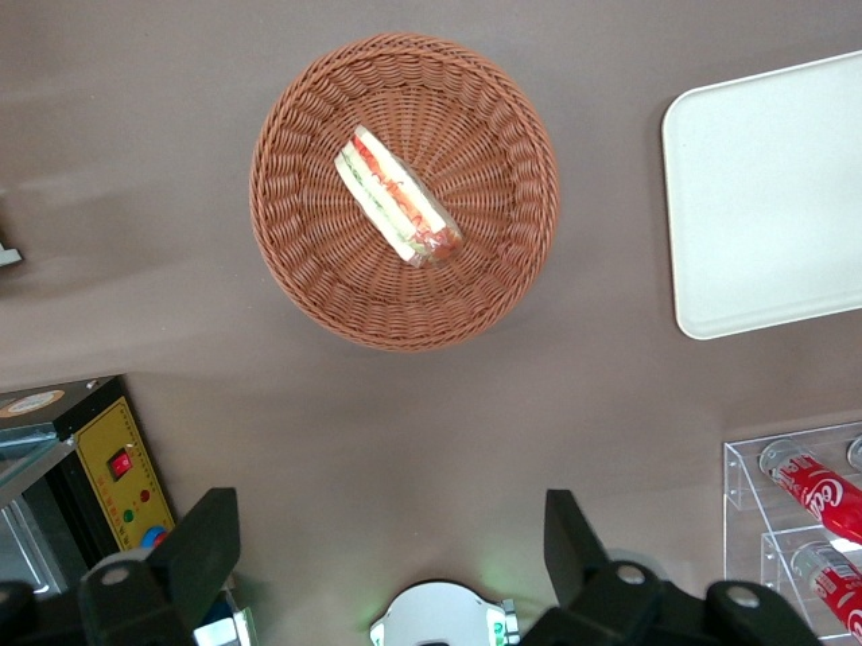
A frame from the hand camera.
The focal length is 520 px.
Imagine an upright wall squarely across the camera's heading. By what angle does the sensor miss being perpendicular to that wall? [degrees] 18 degrees
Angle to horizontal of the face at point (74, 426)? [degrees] 87 degrees
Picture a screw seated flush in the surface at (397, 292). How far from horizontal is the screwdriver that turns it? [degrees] 88 degrees
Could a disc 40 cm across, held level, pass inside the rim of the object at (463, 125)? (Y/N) N
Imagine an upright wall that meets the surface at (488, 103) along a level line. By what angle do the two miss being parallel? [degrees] 26 degrees
